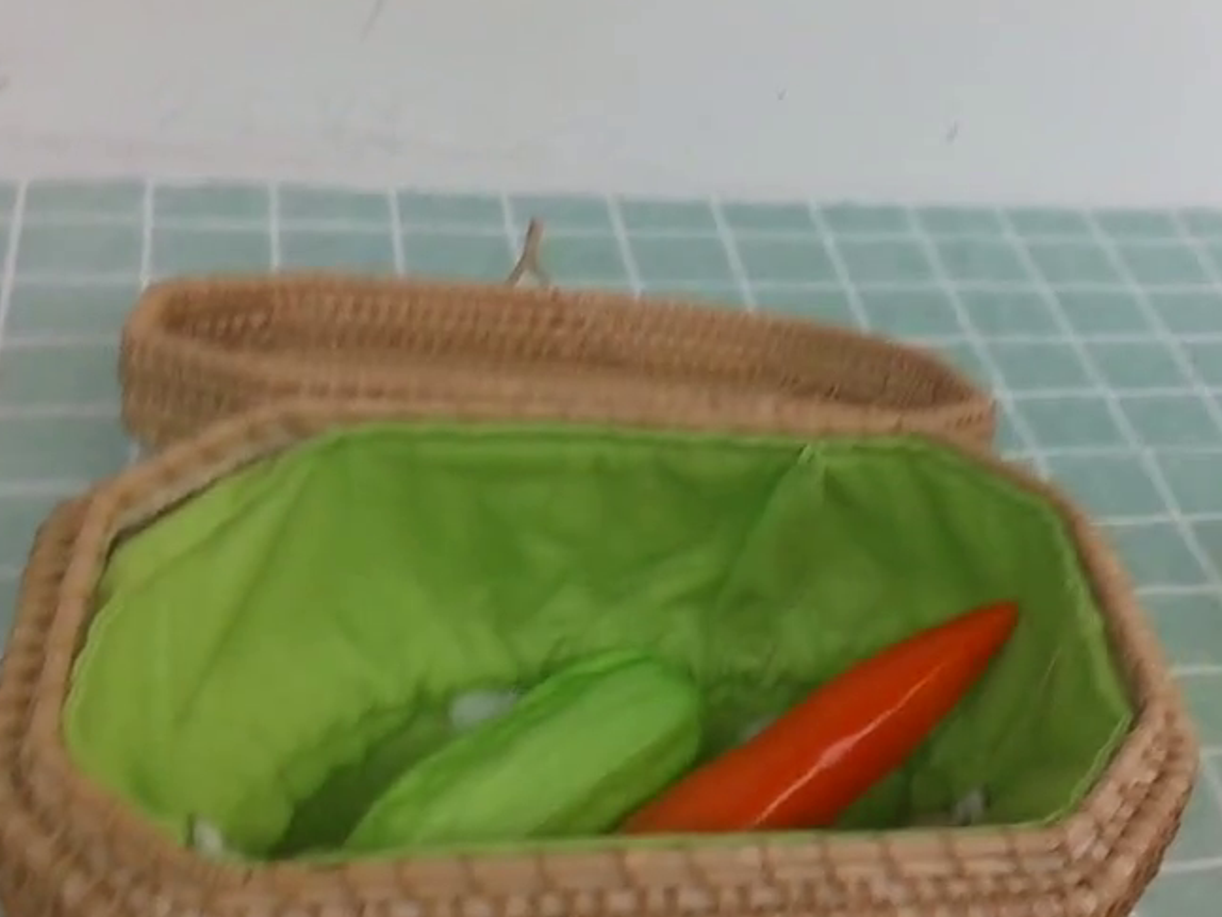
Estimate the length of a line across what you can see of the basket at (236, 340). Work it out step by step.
True size: about 24.3 cm
Edge pixels: (123, 334), (868, 334)
Size in pixels = 868 - 123 = 745 px
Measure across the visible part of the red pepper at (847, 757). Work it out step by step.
True size: about 2.9 cm
Edge pixels: (807, 697), (869, 790)
Size in pixels = sqrt((869 - 807)^2 + (790 - 697)^2) = 112 px
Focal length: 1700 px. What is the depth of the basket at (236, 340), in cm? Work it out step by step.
Distance from the camera = focal length * true size / size in pixels = 1700 * 24.3 / 745 = 55.4 cm
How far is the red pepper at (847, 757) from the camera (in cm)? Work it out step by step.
Distance from the camera = focal length * true size / size in pixels = 1700 * 2.9 / 112 = 44.0 cm
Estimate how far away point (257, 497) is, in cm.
42.5
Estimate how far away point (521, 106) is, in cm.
72.1
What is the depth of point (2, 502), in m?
0.56
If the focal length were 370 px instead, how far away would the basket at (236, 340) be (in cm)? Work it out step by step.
Distance from the camera = focal length * true size / size in pixels = 370 * 24.3 / 745 = 12.1 cm
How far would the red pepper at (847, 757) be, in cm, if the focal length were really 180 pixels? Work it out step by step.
Distance from the camera = focal length * true size / size in pixels = 180 * 2.9 / 112 = 4.7 cm
